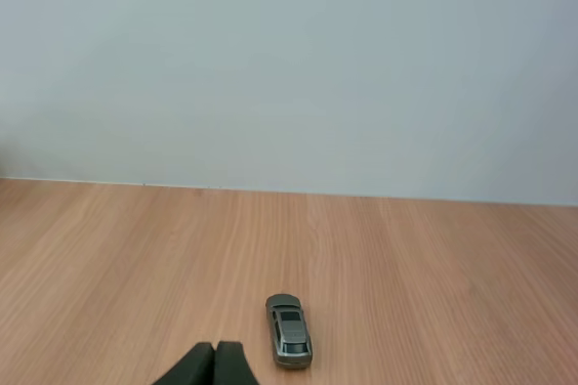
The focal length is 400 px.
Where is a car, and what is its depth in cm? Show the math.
Location: (288, 330)
Edge pixels: (270, 334), (307, 328)
Span in the image = sqrt((307 - 270)^2 + (334 - 328)^2) = 37 px
True span: about 2.5 cm
Distance from the camera = focal length * true span / span in the image = 400 * 2.5 / 37 = 27.0 cm
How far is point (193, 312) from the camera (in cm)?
31.4
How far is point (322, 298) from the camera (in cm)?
33.1
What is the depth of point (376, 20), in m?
0.38
